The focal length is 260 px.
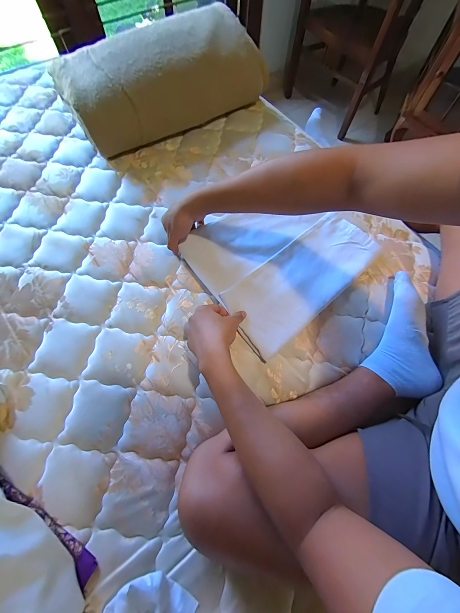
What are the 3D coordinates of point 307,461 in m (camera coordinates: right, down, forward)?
(0.095, 0.188, 0.310)

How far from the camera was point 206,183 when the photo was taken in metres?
0.663

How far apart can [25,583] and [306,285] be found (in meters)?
0.587

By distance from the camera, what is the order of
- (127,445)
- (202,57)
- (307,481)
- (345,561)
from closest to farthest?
(345,561), (307,481), (127,445), (202,57)

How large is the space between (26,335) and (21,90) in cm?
80.1

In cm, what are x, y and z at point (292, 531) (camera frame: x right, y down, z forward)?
(6.8, 24.7, 27.7)

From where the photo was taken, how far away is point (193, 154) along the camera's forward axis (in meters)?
0.688

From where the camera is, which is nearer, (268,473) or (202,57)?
(268,473)

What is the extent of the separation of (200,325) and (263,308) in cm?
14.4

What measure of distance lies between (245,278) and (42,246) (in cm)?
44.3

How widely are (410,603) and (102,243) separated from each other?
660mm

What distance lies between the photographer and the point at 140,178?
0.650m

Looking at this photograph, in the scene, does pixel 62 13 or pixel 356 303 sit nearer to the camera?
pixel 356 303

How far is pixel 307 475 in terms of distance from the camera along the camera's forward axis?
0.291 metres

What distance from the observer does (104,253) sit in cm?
56.0

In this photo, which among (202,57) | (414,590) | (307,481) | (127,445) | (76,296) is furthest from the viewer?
(202,57)

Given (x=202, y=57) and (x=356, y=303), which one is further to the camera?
(x=202, y=57)

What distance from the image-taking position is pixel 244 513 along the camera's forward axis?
309mm

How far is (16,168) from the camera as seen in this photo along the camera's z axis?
652 mm

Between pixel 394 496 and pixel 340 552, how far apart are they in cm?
16.6

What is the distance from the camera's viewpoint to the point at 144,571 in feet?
1.132

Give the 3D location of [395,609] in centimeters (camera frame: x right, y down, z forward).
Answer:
(11.0, 20.2, 16.8)

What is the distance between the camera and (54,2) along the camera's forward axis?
3.536 ft
